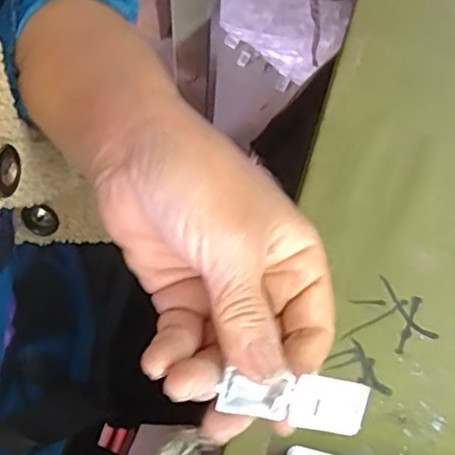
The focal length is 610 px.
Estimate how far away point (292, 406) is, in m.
0.23
